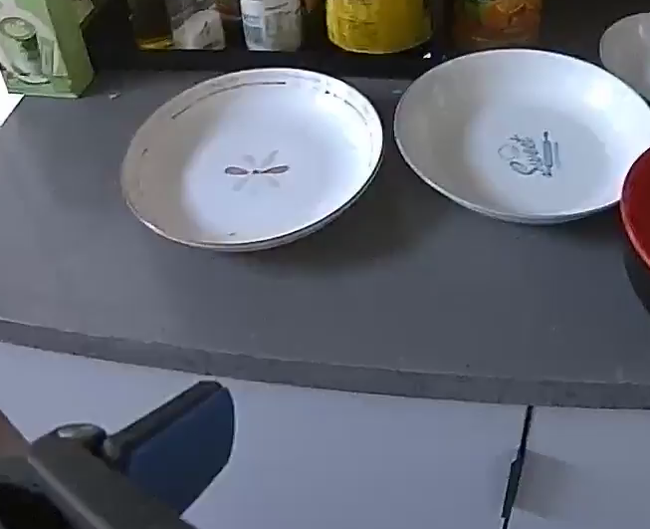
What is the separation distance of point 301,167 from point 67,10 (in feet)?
0.951

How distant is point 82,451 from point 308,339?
39.4cm

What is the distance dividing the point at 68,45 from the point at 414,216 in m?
0.382

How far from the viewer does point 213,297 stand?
1.706 ft

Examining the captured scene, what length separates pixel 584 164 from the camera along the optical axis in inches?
21.98

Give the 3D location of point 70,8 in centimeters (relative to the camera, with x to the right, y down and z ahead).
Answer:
(-25.3, -23.5, 65.2)

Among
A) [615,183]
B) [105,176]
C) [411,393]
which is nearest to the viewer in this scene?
[411,393]

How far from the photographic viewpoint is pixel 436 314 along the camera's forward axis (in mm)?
489

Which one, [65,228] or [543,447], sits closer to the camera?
[543,447]

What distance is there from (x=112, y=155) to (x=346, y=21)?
0.782 feet

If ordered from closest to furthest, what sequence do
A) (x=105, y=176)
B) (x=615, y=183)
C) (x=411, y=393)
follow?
(x=411, y=393), (x=615, y=183), (x=105, y=176)

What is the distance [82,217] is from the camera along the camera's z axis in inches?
23.12

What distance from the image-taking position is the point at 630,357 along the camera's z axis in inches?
17.68

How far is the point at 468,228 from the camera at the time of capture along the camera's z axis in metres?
0.535

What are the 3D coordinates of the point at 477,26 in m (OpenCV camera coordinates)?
(0.135, -0.218, 0.645)

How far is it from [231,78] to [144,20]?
0.139 metres

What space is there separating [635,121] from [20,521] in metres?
0.564

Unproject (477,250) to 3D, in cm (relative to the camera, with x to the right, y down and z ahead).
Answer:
(10.8, -1.0, 52.1)

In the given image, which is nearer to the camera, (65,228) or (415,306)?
(415,306)

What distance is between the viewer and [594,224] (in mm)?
523

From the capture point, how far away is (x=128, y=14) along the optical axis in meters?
0.762

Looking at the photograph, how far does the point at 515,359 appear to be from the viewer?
46.0cm

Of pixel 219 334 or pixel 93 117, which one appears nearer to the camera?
pixel 219 334
